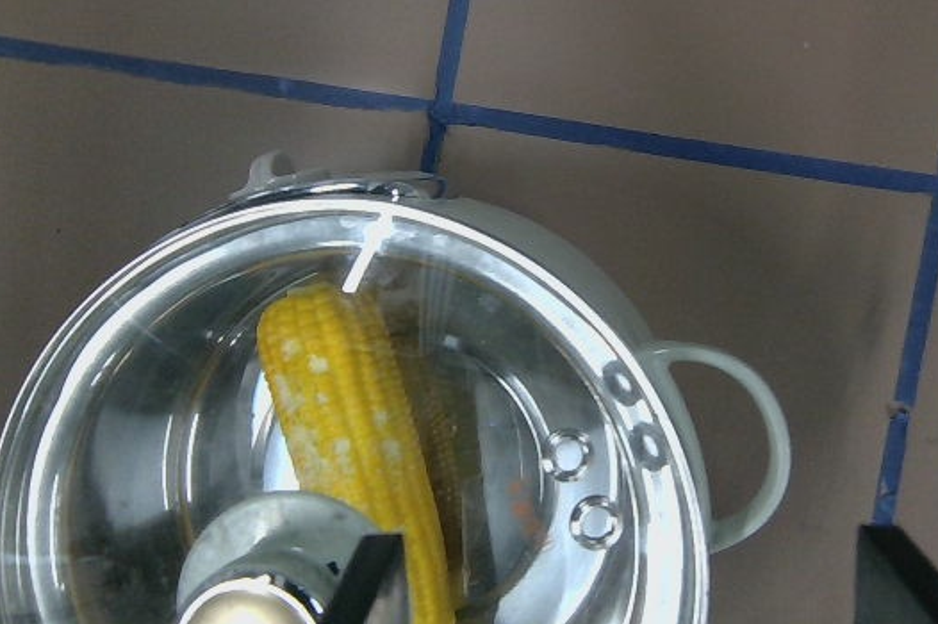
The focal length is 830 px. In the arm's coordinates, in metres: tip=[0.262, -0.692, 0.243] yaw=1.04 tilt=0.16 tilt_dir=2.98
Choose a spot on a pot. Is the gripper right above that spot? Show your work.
Pot: pixel (143, 441)
Where the gripper would land: (623, 442)
Gap right in the picture ≈ -0.188 m
Gap up in the picture ≈ -0.006 m
Picture right, in the arm's axes = (cos(yaw), sin(yaw)) = (cos(1.04), sin(1.04)) = (0.506, 0.862)
Picture up, in the arm's axes = (-sin(yaw), cos(yaw)) = (-0.862, 0.506)
Move = gap right × picture right + gap up × picture up = -0.188 × (0.506, 0.862) + (-0.006) × (-0.862, 0.506) = (-0.090, -0.165) m
Goal = tip + move = (0.262, -0.692) + (-0.090, -0.165) = (0.172, -0.857) m
Distance to move = √((-0.090)² + (-0.165)²) = 0.188 m
Lined up (within 0.02 m)? 0.188 ≥ 0.02, so no
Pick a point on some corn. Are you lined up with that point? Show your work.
Corn: pixel (330, 362)
Where the gripper would land: (623, 442)
Gap right in the picture ≈ -0.108 m
Gap up in the picture ≈ 0.025 m
Picture right, in the arm's axes = (cos(yaw), sin(yaw)) = (cos(1.04), sin(1.04)) = (0.506, 0.862)
Picture up, in the arm's axes = (-sin(yaw), cos(yaw)) = (-0.862, 0.506)
Move = gap right × picture right + gap up × picture up = -0.108 × (0.506, 0.862) + 0.025 × (-0.862, 0.506) = (-0.076, -0.080) m
Goal = tip + move = (0.262, -0.692) + (-0.076, -0.080) = (0.186, -0.772) m
Distance to move = √((-0.076)² + (-0.080)²) = 0.110 m
Lined up (within 0.02 m)? 0.110 ≥ 0.02, so no
